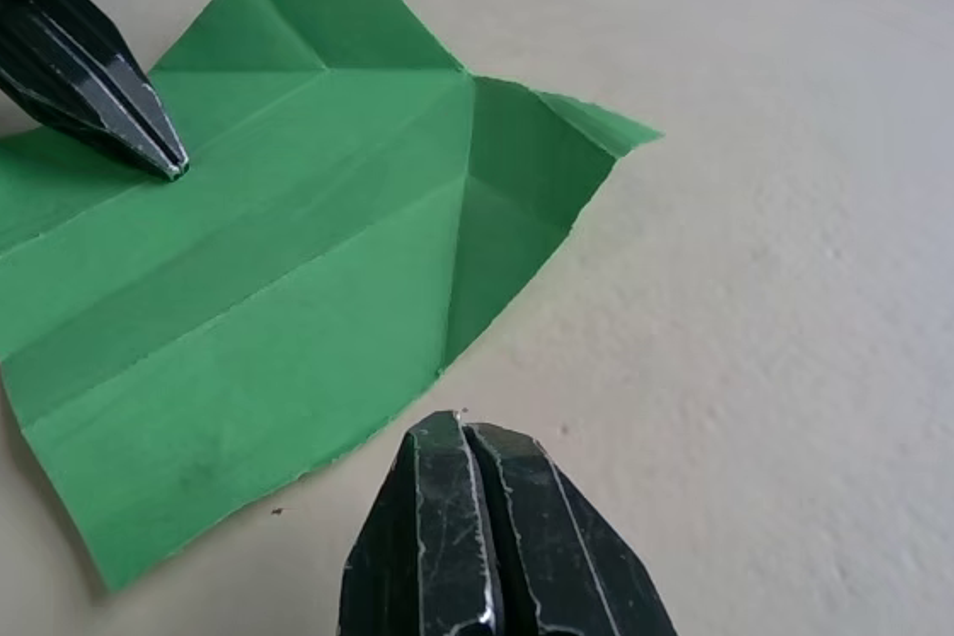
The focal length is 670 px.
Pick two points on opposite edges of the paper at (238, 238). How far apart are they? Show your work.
True size ≈ 14.8 cm
Edge pixels: (3, 380), (502, 81)
Apparent size = √((502 − 3)² + (380 − 81)²) = 582 px
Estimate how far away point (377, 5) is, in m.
0.203
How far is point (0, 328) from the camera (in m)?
0.159
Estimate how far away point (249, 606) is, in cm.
11.7
